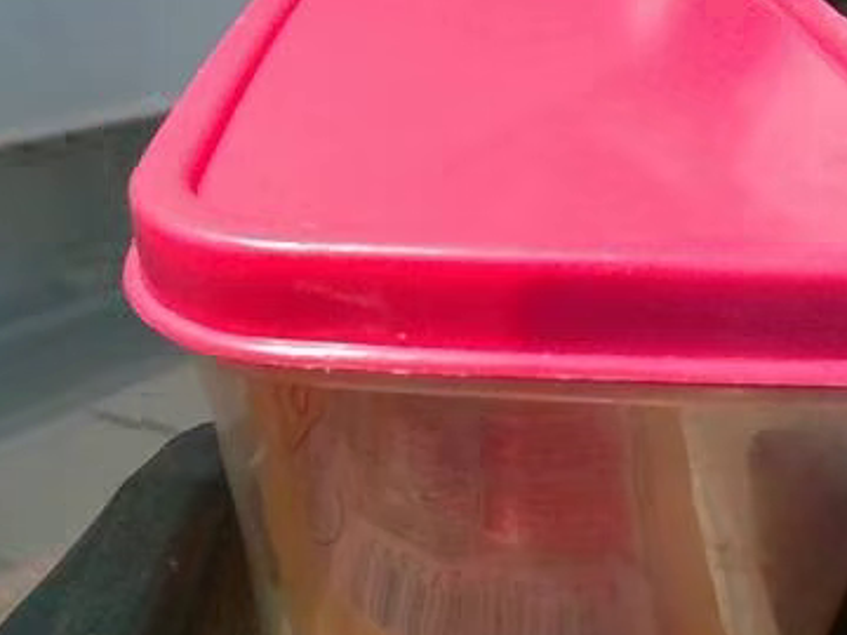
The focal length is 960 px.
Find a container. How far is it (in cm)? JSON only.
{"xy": [579, 273], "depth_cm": 5.5}
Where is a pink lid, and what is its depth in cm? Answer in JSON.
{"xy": [485, 156], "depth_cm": 6.8}
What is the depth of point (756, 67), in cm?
8.5
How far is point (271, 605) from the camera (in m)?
0.080
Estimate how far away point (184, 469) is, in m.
0.077
